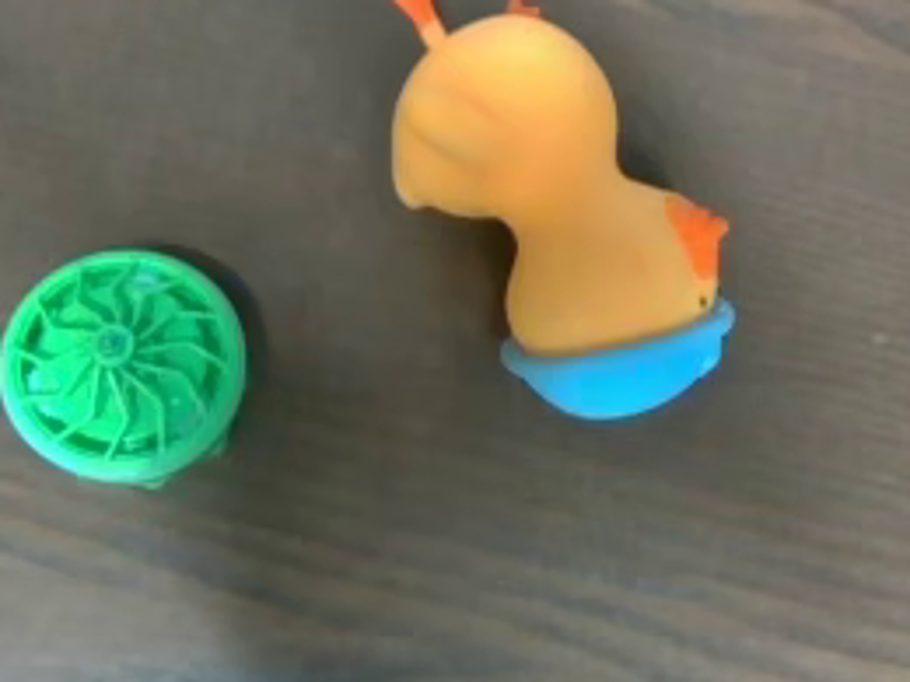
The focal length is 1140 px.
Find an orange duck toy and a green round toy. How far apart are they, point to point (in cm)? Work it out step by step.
Orange duck toy: pixel (505, 120), depth ≈ 25.1 cm
Green round toy: pixel (124, 337), depth ≈ 24.5 cm
Difference in the image plane ≈ 9.5 cm
Depth difference = 25.1 - 24.5 = 0.6 cm
Distance = √(difference in the image plane² + depth difference²) = √(9.5² + 0.6²) = 9.5 cm
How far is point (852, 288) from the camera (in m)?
0.308
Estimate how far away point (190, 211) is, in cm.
28.3
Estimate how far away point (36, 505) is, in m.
0.260
